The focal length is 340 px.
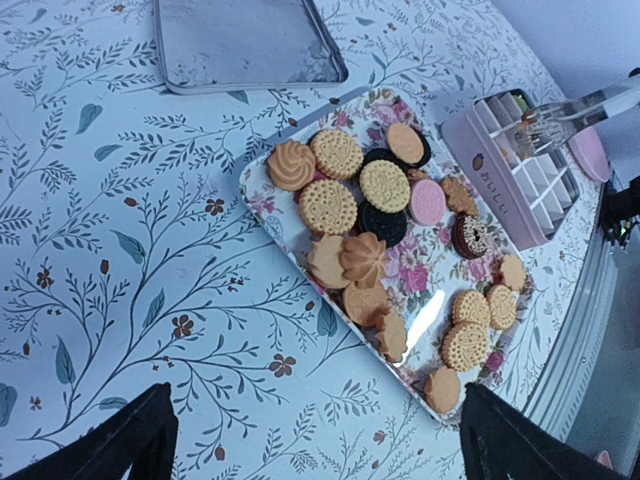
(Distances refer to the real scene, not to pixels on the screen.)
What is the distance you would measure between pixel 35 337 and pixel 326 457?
22.7 centimetres

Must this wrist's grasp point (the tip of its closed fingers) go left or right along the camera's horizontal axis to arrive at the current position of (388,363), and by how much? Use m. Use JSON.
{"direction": "right", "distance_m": 0.055}

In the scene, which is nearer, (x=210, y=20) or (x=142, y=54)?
(x=142, y=54)

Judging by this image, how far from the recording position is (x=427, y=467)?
0.817ft

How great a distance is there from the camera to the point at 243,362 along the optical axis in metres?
0.222

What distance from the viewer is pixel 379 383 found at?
25.6cm

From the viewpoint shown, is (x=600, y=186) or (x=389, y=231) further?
(x=600, y=186)

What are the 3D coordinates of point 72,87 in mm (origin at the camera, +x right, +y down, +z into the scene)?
(-209, -126, 220)

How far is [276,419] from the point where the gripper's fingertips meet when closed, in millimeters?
151

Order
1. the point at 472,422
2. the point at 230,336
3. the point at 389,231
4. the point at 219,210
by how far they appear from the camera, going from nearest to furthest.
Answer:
the point at 472,422 → the point at 230,336 → the point at 219,210 → the point at 389,231

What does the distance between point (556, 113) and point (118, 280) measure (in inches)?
17.34

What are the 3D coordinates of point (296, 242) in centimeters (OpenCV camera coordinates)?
(-1.6, 0.5, 25.9)

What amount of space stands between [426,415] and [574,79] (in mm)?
848

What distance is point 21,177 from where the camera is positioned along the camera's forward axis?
0.188m

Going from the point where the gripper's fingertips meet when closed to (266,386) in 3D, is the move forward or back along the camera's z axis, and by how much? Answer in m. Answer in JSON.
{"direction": "forward", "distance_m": 0.129}

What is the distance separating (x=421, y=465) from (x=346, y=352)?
0.443ft

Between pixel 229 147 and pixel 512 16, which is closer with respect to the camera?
pixel 229 147

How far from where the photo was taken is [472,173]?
1.174 feet

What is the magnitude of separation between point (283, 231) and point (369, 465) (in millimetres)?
203

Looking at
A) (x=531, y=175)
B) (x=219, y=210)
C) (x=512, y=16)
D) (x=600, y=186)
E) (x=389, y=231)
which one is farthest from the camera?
(x=512, y=16)

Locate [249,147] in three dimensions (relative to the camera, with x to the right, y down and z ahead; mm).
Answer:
(-56, -72, 269)

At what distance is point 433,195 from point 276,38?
227mm

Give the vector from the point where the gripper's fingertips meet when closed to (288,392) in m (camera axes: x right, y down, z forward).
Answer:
(-0.021, 0.061, 0.134)

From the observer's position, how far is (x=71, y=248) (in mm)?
195

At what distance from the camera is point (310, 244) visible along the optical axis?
26.2cm

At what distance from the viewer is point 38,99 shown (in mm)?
205

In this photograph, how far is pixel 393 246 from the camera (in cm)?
27.7
